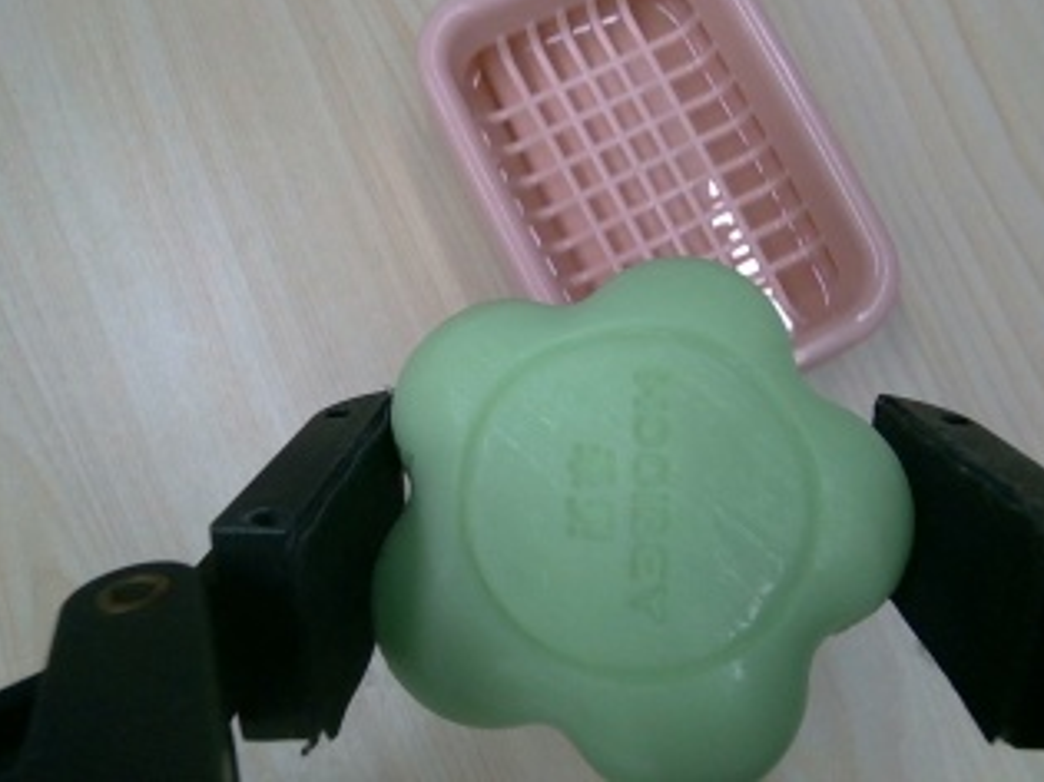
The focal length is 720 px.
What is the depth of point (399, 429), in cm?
7.9
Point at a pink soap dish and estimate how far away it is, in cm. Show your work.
Pixel: (638, 134)
Edges: (501, 245), (806, 92)
Apparent size = √((806 - 501)² + (245 - 92)²) = 341 px
True size ≈ 8.4 cm
Depth = focal length · true size / apparent size = 720 · 8.4 / 341 = 17.7 cm
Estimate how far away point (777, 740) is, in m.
0.070
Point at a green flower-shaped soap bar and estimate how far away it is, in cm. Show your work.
Pixel: (654, 528)
Edges: (412, 493), (906, 546)
Apparent size = √((906 - 412)² + (546 - 493)²) = 497 px
True size ≈ 5.2 cm
Depth = focal length · true size / apparent size = 720 · 5.2 / 497 = 7.5 cm
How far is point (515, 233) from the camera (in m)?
0.170
